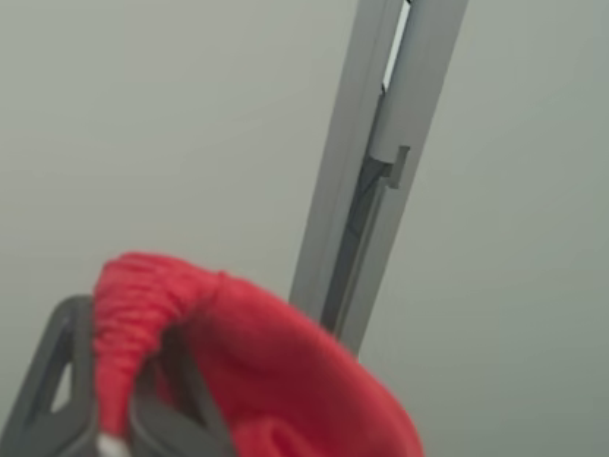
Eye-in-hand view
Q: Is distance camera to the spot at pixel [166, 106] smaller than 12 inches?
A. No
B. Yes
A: A
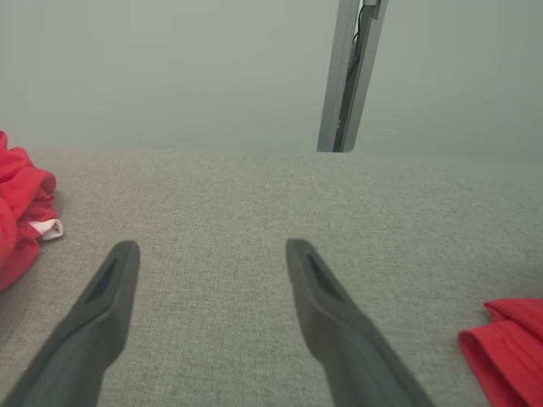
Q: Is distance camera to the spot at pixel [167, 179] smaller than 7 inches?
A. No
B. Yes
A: A
